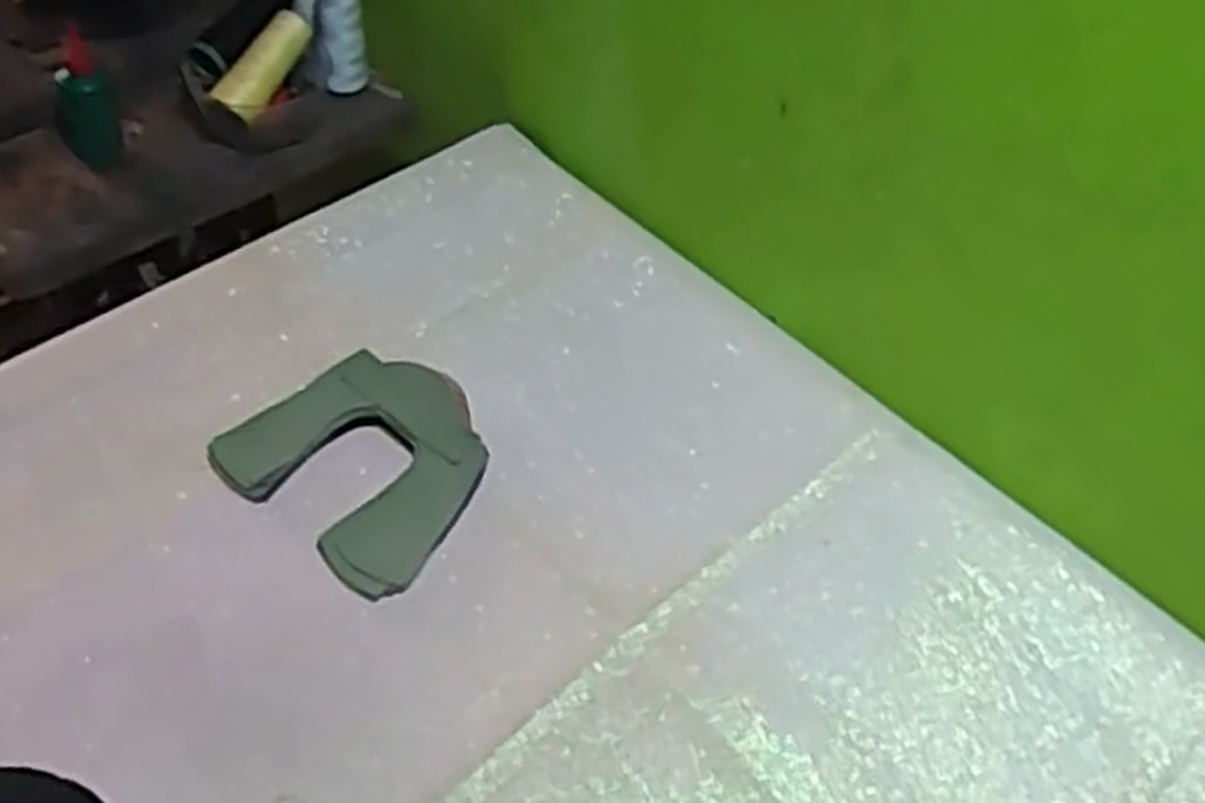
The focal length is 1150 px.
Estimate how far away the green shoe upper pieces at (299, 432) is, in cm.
75.8
